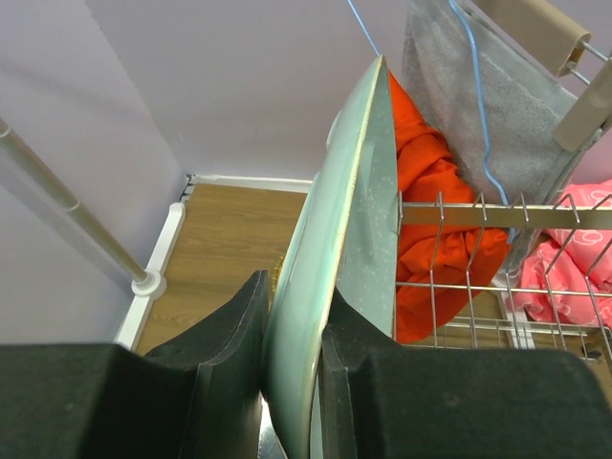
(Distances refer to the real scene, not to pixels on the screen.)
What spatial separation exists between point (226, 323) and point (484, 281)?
34.6 centimetres

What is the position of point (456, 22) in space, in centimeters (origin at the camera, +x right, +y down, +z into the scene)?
(12.5, -17.8, 31.2)

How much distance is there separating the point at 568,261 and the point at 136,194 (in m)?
0.772

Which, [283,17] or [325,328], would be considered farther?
[283,17]

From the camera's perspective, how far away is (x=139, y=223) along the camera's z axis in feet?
2.442

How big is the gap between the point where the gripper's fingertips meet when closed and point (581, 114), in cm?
20.6

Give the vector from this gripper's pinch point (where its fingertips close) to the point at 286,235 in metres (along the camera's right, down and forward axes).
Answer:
(-0.038, -0.016, 0.598)

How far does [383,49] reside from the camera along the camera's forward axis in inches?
21.81

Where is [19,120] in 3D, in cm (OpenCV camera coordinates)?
(-37.6, -14.7, 48.2)

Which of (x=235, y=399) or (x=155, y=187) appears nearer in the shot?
(x=235, y=399)

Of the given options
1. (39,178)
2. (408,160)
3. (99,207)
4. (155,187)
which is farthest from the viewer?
(155,187)

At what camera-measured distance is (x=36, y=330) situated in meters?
0.545

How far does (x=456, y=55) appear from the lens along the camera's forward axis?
0.327 metres

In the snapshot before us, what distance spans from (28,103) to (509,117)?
573 millimetres

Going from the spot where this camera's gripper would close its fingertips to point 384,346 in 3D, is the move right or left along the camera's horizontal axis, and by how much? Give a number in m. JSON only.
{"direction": "right", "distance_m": 0.022}

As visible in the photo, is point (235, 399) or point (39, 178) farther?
point (39, 178)

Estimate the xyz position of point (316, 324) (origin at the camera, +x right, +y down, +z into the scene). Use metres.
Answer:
(0.002, 0.025, 0.102)

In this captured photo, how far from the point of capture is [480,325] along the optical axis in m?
0.597

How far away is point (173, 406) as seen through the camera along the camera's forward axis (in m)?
0.049

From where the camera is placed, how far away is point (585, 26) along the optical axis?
1.549 feet

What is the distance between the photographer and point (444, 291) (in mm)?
410

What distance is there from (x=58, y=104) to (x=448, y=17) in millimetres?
531

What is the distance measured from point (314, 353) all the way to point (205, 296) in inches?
24.79

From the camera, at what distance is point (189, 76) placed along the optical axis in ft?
2.165

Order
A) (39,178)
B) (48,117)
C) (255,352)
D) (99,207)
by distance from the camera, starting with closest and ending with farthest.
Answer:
(255,352)
(39,178)
(48,117)
(99,207)

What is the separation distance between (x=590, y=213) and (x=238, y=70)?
0.552 meters

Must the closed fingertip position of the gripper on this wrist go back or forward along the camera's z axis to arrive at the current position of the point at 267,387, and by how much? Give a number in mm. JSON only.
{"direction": "back", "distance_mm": 37}
